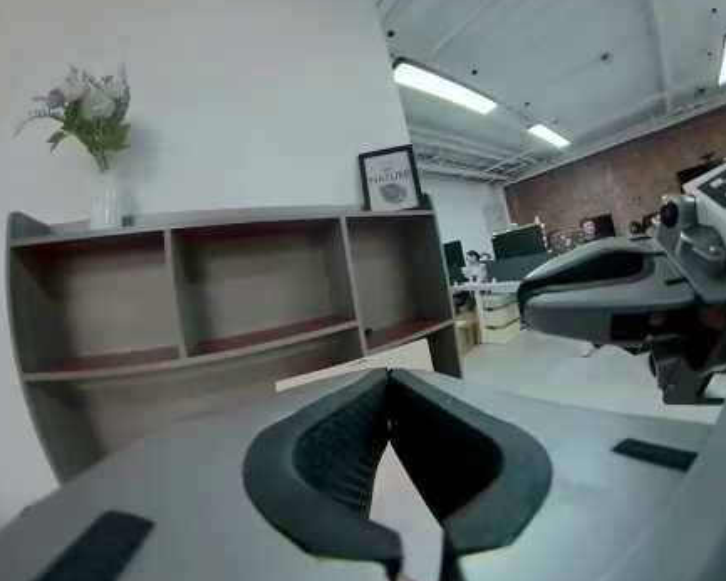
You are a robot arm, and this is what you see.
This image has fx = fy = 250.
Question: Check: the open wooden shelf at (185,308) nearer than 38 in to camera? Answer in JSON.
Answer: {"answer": true}

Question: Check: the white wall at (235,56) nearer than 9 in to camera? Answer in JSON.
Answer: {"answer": false}

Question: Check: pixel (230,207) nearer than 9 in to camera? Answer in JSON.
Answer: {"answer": false}

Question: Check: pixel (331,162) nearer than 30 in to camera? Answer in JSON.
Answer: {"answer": true}

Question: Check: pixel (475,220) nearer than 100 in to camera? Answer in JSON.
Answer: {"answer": false}

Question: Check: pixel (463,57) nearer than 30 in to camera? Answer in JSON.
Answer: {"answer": false}

